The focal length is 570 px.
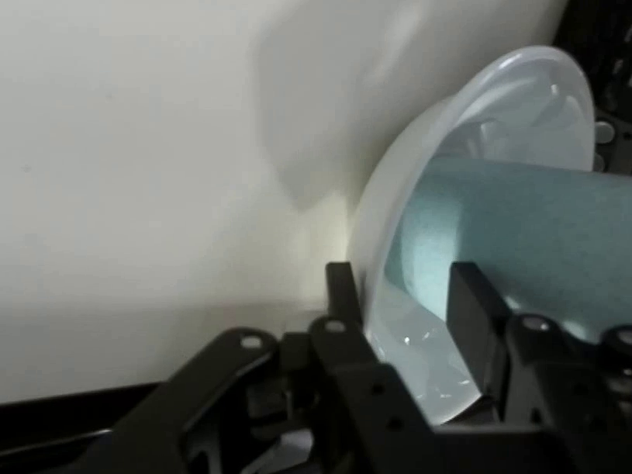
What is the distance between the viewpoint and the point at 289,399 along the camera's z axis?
0.119m

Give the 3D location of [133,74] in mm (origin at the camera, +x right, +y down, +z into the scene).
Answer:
(-39, -35, 120)

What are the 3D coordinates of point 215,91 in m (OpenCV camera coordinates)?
(-0.024, -0.035, 0.135)

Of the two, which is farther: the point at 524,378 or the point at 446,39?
the point at 446,39

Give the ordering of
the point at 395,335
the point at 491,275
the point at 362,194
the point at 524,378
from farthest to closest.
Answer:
the point at 395,335
the point at 362,194
the point at 491,275
the point at 524,378

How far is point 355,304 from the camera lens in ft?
0.460

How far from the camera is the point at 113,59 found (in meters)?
0.115

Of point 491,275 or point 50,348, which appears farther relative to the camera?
point 491,275

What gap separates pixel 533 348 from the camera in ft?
0.385

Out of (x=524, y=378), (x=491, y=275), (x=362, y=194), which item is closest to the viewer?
(x=524, y=378)

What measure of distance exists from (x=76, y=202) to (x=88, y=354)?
0.129 ft

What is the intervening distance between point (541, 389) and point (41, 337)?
104 mm

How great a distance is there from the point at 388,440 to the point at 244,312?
9.1 cm

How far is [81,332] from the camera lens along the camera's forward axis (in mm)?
133

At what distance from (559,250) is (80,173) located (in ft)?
0.386

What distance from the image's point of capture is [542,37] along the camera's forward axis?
0.233 meters

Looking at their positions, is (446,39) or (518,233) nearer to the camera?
(518,233)

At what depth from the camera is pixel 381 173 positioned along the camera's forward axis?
17.6cm

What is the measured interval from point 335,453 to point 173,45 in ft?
0.297

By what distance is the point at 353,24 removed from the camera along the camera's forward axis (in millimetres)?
159

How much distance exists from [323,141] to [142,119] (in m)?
0.059

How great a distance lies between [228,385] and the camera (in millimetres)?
104

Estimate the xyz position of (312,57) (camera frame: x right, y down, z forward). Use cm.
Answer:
(-0.1, -4.8, 15.3)
